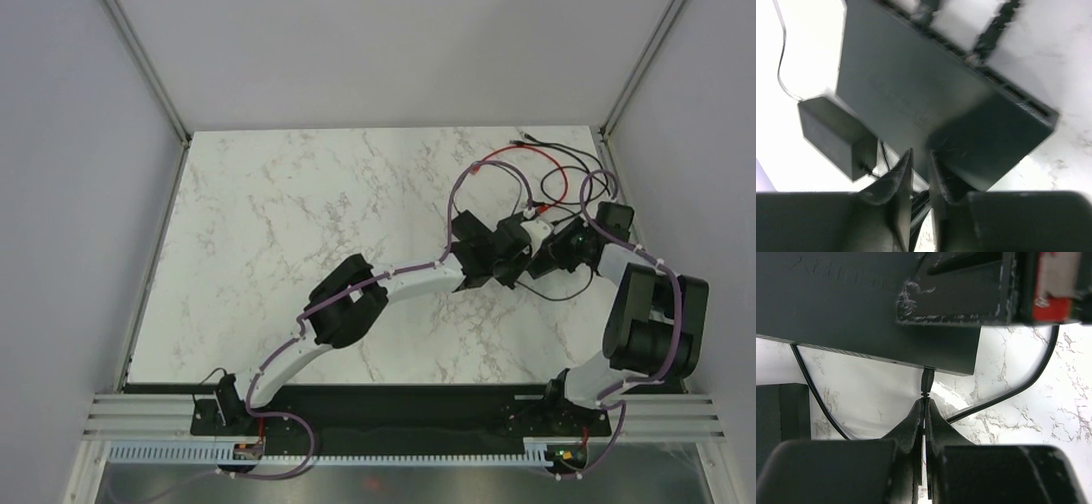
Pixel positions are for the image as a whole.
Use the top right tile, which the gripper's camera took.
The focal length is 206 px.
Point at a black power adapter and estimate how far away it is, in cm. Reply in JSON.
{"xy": [834, 139], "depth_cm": 21.9}
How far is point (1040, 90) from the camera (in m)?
0.116
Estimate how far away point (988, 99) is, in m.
0.110
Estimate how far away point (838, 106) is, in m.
0.252
